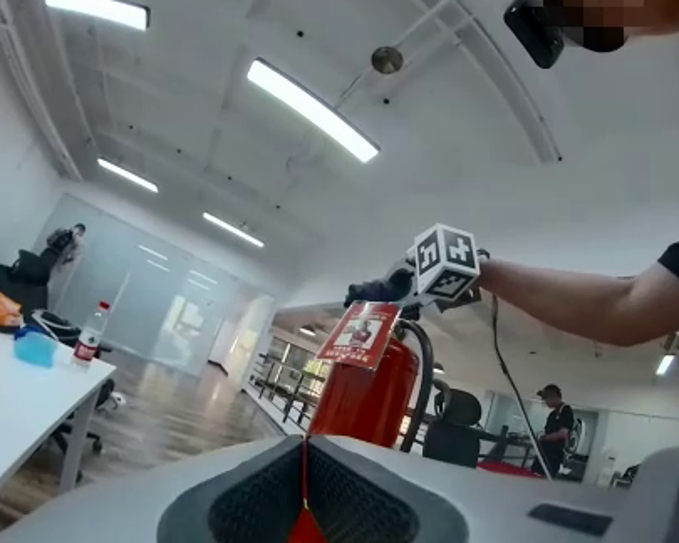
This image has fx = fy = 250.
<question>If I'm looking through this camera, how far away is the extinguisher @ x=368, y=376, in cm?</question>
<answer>32.2 centimeters</answer>
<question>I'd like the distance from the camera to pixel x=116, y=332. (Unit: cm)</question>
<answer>366.0 centimeters</answer>
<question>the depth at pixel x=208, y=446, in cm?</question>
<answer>180.8 centimeters</answer>
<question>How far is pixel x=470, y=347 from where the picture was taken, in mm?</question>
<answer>5400 millimeters</answer>
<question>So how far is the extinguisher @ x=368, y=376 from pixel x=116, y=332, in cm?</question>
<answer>550.8 centimeters</answer>
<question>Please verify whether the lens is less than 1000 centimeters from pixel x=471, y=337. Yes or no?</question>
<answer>yes</answer>
